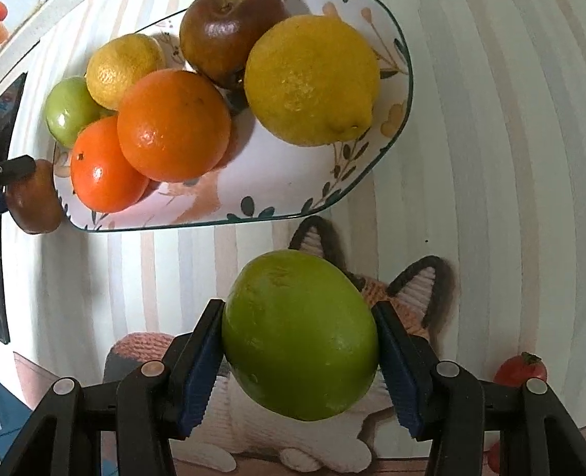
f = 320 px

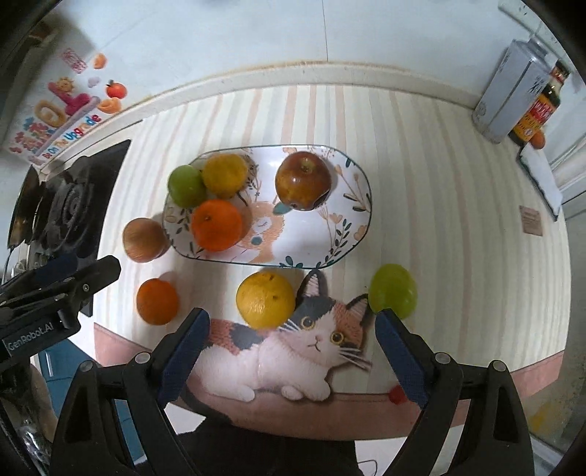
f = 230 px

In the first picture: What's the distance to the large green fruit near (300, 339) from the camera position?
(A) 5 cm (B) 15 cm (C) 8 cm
C
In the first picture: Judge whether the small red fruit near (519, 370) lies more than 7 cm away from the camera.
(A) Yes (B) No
A
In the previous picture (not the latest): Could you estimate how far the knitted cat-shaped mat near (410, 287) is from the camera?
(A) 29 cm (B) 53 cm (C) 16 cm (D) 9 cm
C
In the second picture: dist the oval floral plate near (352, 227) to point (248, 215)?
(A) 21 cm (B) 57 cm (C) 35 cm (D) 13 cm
D
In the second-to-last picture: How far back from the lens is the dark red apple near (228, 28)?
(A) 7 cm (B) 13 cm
B
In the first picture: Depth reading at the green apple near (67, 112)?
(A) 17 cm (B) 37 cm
A
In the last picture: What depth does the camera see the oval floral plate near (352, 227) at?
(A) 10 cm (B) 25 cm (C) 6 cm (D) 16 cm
B
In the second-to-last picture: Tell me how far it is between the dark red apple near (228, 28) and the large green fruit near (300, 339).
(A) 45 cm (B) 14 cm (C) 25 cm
B
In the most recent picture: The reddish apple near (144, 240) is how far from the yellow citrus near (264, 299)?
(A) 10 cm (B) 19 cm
B
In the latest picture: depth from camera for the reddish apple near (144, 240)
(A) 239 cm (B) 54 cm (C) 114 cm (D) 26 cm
D
